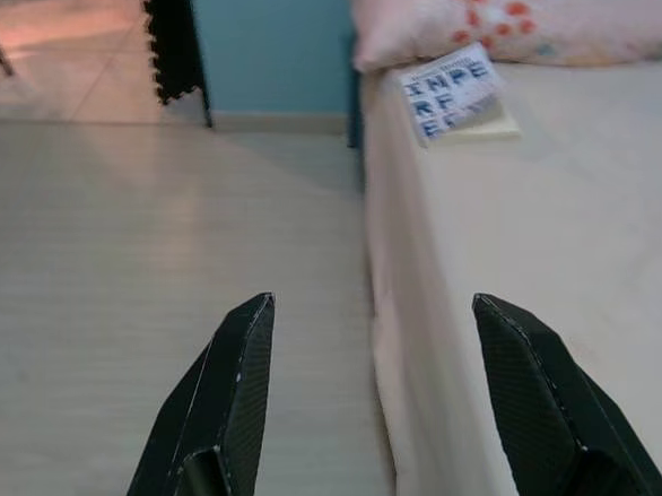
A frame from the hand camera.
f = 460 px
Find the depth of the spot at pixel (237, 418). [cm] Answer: 7.6 centimeters
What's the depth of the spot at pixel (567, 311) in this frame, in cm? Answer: 44.9 centimeters
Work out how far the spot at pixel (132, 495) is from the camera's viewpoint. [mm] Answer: 62 millimeters
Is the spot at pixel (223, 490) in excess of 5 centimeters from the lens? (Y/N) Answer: Y
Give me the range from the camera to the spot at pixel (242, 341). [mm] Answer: 86 millimeters
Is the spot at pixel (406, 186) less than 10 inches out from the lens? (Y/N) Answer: N
